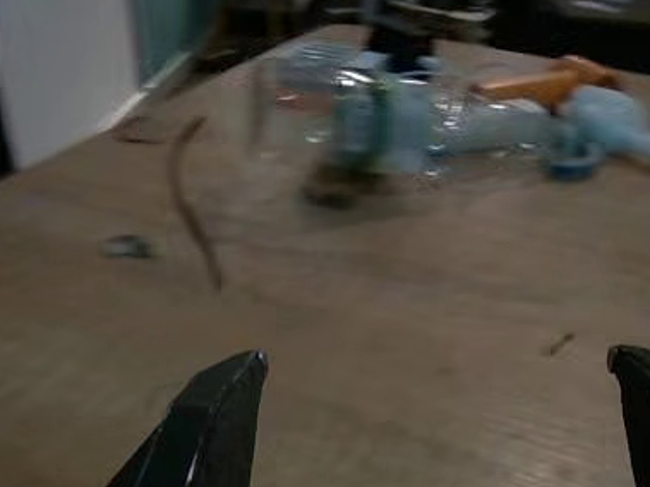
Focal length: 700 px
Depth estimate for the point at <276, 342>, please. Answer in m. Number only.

0.269

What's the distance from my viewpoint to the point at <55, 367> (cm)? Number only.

25.4

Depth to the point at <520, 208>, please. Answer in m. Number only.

0.383

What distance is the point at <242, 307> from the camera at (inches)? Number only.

11.4

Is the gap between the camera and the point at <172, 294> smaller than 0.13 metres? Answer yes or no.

no

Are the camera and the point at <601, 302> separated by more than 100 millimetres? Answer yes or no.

yes

